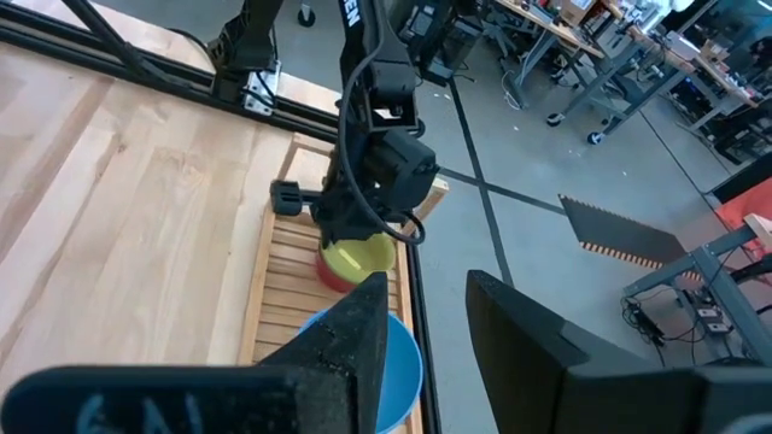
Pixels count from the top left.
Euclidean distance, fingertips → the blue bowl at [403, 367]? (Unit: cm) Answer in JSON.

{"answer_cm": 37.6}

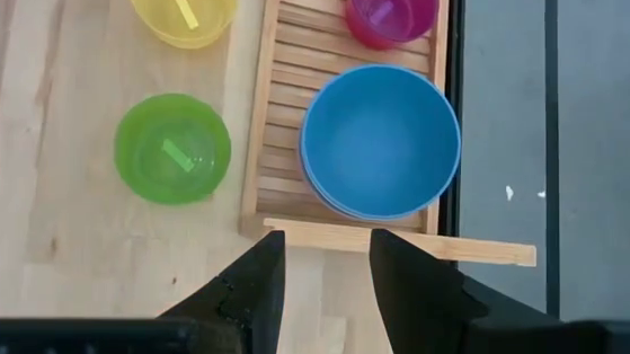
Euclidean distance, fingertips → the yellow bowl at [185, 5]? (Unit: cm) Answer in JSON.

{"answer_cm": 42.9}

